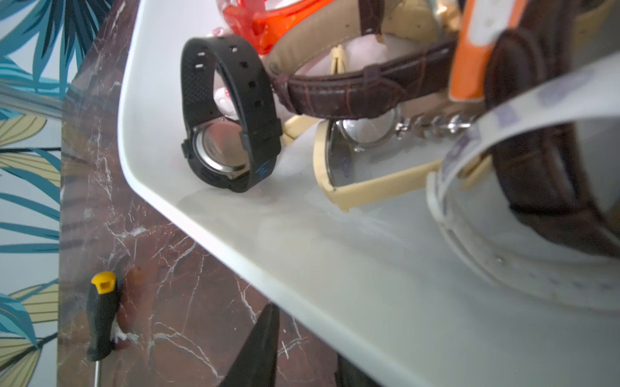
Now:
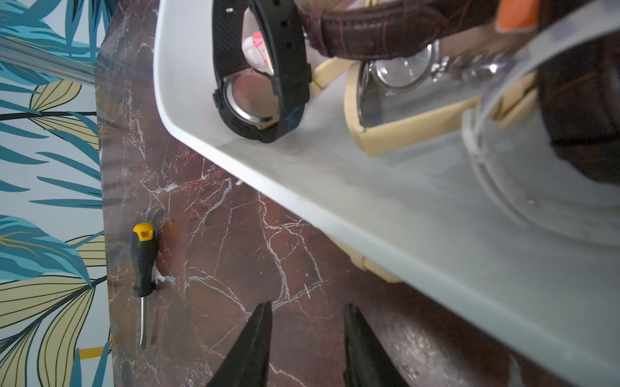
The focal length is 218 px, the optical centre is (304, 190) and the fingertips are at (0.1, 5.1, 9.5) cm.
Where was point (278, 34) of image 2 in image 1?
[245, 94]
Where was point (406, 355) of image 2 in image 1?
out of view
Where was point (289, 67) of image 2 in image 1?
[257, 124]
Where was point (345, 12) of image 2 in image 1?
[310, 79]
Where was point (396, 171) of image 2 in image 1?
[370, 223]
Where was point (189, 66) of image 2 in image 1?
[158, 114]
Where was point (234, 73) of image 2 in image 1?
[205, 122]
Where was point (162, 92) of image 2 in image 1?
[125, 141]
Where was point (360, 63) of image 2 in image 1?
[328, 121]
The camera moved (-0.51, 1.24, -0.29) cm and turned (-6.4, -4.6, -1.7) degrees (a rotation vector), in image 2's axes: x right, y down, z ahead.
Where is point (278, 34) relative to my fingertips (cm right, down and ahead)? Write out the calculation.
Same point in image 1: (245, 94)
Lens distortion: small, but non-square pixels can throw off triangulation
Depth by eye: about 9.3 cm
Right of the camera: about -1.1 cm
Down from the camera: about -6.2 cm
Offset = (right, down, depth) - fingertips = (-1.1, -6.2, 9.3) - (0.1, 5.1, 9.5) = (-1.2, -11.3, -0.2) cm
If I closed now, would that point be between the fingertips? no
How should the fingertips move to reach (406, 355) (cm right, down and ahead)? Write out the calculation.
Same point in image 1: out of view, so can't triangulate
Depth by eye: about 11.0 cm
Right of the camera: about 5.2 cm
Down from the camera: about 7.8 cm
Offset = (right, down, depth) - fingertips = (5.2, 7.8, 11.0) - (0.1, 5.1, 9.5) = (5.1, 2.7, 1.5) cm
If I closed now, would that point be between the fingertips? no
